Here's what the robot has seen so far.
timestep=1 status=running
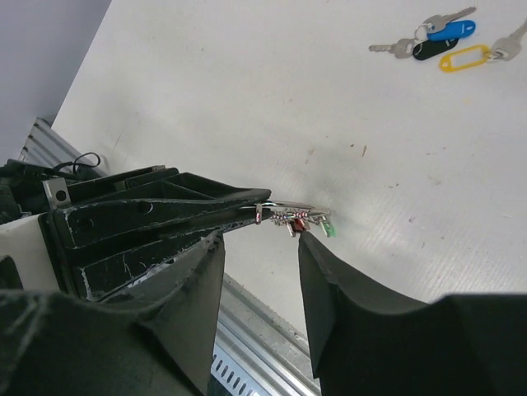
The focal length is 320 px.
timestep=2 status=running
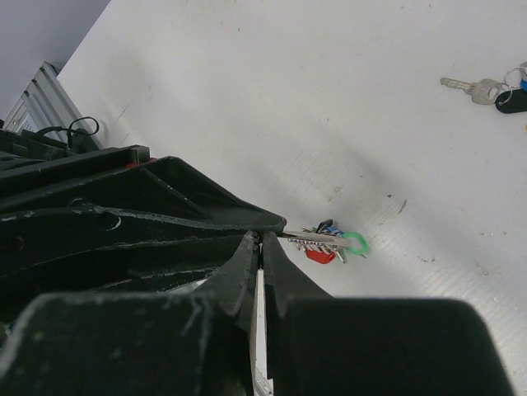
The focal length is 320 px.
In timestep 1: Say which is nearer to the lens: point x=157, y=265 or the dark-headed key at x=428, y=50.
point x=157, y=265

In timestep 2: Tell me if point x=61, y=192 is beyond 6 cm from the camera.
Yes

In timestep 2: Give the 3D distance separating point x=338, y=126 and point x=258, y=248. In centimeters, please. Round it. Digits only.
27

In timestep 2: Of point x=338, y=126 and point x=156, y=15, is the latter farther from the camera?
Yes

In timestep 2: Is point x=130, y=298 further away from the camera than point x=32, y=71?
No

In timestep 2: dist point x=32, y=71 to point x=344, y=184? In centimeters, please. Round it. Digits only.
67

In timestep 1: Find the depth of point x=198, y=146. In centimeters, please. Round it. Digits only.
50

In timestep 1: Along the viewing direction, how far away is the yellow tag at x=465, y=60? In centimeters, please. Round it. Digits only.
35

